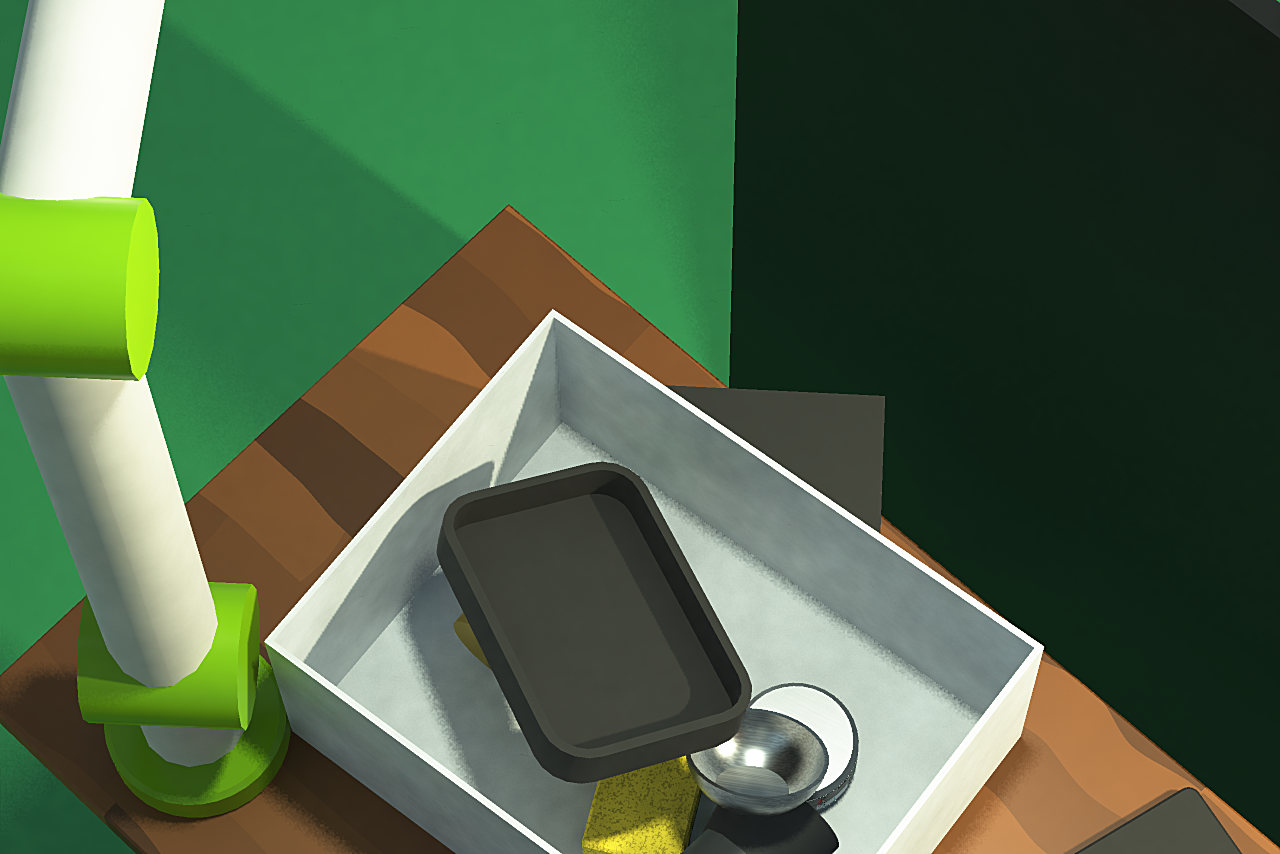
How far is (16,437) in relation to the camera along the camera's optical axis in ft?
11.23

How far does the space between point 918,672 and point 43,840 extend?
1198 millimetres

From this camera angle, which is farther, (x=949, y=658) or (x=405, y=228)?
(x=405, y=228)

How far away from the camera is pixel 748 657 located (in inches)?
92.72

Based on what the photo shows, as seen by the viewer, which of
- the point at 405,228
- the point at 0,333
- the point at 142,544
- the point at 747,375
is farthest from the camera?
the point at 405,228

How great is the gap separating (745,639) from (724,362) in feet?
3.64

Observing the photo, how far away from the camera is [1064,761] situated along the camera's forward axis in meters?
2.32

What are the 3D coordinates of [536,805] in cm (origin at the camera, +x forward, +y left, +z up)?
(231.2, 7.0, -25.7)

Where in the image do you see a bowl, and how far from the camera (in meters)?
(762, 765), 2.235 meters

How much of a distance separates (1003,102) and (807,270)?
509 mm

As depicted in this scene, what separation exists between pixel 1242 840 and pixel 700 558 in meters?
0.42

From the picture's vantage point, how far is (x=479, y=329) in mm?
2468

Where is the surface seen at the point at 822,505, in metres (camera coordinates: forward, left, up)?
(2.227, -0.119, -0.051)

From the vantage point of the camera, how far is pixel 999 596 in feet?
10.26

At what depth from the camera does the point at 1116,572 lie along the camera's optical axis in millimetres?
2884

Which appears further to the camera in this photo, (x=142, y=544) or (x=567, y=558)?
(x=567, y=558)

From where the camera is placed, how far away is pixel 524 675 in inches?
85.44

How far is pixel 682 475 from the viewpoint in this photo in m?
2.36
